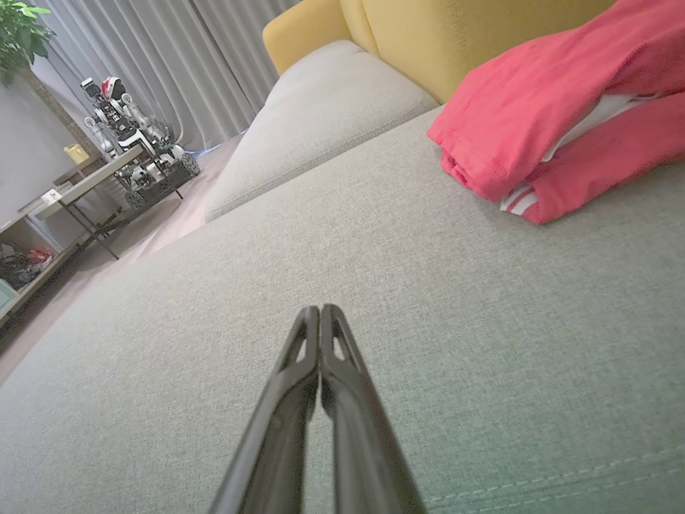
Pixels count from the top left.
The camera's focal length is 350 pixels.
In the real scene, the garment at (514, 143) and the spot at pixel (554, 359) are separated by 5in, point to point.
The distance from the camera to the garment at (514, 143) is 9in.
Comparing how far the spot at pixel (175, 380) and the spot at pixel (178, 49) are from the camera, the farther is the spot at pixel (178, 49).
